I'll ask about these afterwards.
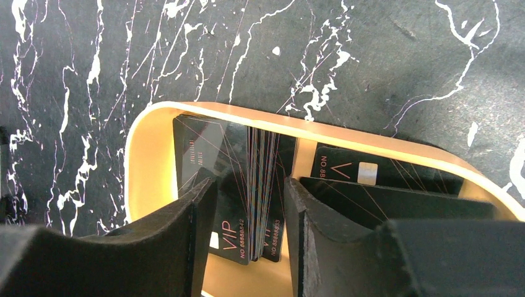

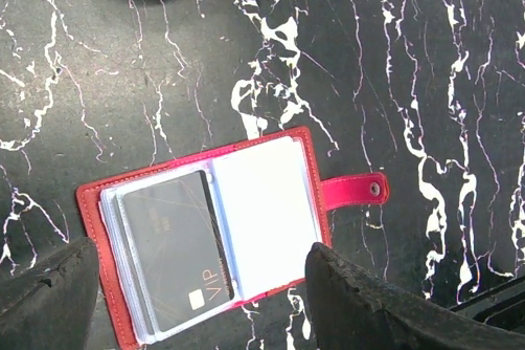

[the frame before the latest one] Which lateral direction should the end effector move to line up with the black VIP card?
right
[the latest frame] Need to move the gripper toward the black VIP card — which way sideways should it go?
left
